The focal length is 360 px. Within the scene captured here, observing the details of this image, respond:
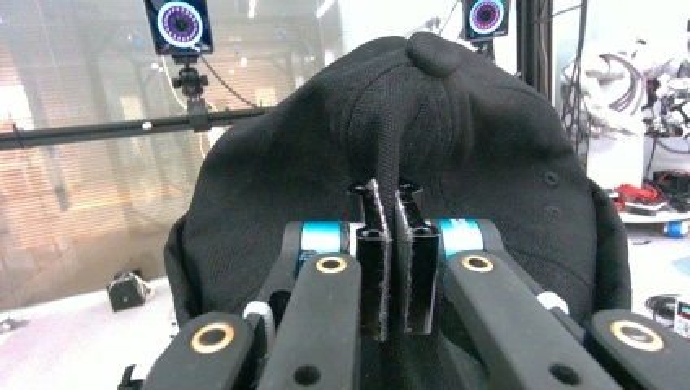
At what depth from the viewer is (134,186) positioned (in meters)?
2.285

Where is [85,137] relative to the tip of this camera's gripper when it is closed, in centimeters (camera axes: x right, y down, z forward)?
(-67.0, -15.2, 78.2)

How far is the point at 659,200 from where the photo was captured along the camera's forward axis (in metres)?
2.328

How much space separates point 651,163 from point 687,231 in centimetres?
64.0

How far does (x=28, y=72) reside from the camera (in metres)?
1.979

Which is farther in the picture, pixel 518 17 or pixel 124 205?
pixel 124 205

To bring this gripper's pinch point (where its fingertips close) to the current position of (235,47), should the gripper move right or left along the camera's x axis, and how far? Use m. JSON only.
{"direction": "left", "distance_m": 0.707}

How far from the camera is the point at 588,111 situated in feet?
7.552

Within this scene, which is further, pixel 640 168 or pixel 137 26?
pixel 640 168

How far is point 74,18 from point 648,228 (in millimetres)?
3835

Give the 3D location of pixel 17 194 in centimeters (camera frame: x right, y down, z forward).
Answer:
(-199.2, -0.1, 213.3)

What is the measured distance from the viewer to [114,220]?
2301mm

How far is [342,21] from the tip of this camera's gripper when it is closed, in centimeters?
249.0

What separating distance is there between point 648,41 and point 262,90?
2.720 metres

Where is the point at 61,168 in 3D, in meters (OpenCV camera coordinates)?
(-1.750, -0.161, 2.162)

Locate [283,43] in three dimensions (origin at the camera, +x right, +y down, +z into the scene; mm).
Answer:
(-397, -985, 2292)

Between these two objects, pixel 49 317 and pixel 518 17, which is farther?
pixel 49 317

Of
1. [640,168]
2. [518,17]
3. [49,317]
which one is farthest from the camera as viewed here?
[640,168]

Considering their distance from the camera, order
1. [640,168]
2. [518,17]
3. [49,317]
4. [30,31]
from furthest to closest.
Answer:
[640,168], [49,317], [30,31], [518,17]

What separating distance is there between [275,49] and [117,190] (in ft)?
4.496

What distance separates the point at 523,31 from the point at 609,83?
179.0 cm

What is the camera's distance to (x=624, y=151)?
8.204 ft

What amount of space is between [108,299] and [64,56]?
61.43 inches

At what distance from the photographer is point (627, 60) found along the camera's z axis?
234.4 centimetres

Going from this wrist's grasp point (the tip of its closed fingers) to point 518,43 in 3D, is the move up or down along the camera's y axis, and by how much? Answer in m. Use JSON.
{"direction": "up", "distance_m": 0.509}

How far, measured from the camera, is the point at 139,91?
7.000 feet

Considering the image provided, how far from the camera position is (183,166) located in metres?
2.333
